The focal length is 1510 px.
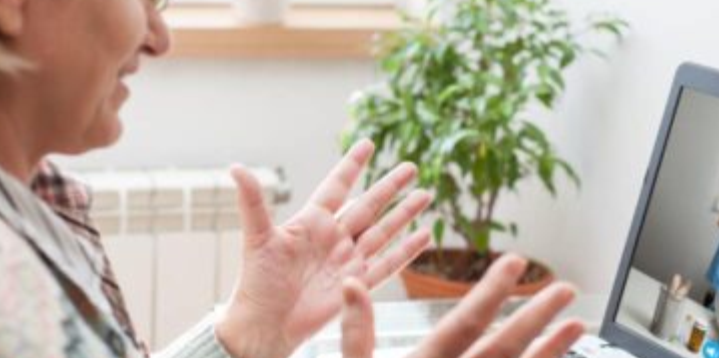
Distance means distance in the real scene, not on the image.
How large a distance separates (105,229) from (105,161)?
125 millimetres

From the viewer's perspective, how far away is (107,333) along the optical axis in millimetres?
935

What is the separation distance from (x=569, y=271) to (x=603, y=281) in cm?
12

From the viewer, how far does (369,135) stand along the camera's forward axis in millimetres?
2277

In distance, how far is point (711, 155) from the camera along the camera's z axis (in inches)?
56.7

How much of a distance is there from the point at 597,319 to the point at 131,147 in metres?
1.14

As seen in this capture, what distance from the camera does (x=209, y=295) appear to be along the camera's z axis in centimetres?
261

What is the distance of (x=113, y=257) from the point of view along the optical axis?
2528mm

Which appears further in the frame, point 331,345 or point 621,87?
point 621,87

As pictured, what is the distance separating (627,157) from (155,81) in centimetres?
81

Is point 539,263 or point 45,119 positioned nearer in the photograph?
point 45,119

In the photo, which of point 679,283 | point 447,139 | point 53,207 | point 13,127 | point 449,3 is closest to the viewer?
point 13,127

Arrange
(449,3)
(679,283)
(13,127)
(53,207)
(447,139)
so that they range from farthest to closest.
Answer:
(449,3), (447,139), (679,283), (53,207), (13,127)

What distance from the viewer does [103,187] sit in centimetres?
249

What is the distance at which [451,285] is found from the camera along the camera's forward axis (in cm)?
227

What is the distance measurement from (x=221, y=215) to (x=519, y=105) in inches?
24.1

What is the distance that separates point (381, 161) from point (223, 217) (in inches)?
11.5

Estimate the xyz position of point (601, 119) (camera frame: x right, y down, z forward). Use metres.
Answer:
(0.38, -0.09, 2.33)

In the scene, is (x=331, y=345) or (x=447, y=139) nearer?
(x=331, y=345)

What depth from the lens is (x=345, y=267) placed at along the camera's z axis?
1.31 meters

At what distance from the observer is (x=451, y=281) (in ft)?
7.60

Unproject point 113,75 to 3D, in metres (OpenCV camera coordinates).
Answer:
(-0.16, -0.07, 1.01)

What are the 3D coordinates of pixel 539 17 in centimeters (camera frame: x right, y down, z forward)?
(29, -26, 241)
